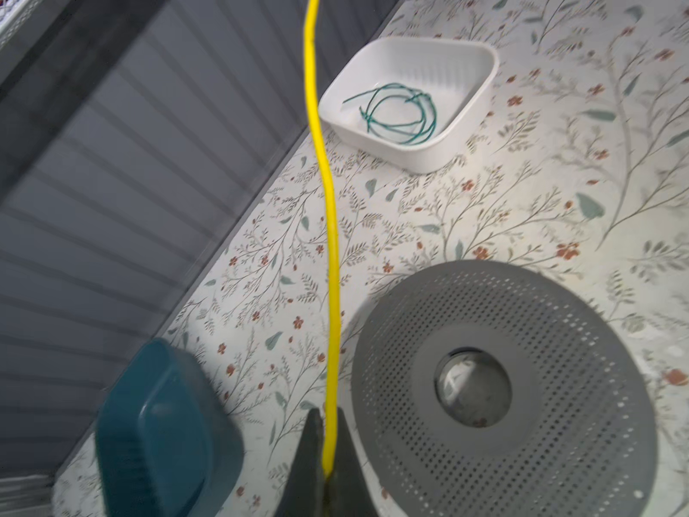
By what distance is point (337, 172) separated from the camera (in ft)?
1.605

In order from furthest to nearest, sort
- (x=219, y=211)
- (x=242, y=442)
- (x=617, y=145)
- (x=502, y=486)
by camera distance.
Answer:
(x=219, y=211) → (x=242, y=442) → (x=617, y=145) → (x=502, y=486)

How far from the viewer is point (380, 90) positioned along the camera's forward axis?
1.680ft

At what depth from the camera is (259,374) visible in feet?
1.293

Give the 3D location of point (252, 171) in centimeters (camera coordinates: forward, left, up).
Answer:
(57.0, 18.6, 16.2)

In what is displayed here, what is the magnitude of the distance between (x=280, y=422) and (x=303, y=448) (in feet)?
1.053

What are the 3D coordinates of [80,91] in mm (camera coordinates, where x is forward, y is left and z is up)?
(351, 343, 202)

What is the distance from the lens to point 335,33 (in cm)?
57.7

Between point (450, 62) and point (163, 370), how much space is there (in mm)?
618

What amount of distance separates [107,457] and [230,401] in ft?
0.590

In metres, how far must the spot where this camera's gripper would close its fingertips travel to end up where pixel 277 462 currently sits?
0.305

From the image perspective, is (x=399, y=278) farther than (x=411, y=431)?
Yes

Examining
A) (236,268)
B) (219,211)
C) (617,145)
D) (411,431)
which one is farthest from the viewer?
(219,211)

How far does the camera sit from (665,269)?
0.876 feet

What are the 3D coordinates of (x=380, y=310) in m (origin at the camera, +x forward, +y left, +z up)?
(0.286, -0.034, -0.048)

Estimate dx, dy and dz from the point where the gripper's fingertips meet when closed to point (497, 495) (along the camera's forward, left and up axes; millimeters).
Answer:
(105, -107, -95)

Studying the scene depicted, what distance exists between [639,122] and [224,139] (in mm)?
554

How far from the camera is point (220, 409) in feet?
1.231

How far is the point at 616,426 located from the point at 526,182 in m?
0.240

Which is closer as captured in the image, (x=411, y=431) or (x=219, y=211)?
(x=411, y=431)

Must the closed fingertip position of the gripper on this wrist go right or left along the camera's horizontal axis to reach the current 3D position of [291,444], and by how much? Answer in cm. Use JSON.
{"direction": "left", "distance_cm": 5.6}

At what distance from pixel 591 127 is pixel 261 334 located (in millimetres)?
469

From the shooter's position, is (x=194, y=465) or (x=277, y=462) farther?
(x=194, y=465)

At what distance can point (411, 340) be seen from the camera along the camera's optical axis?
0.262 meters

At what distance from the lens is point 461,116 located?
1.122 ft

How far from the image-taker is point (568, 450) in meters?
0.195

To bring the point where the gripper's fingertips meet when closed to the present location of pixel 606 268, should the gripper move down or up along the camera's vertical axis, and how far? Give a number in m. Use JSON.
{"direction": "up", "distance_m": 0.042}
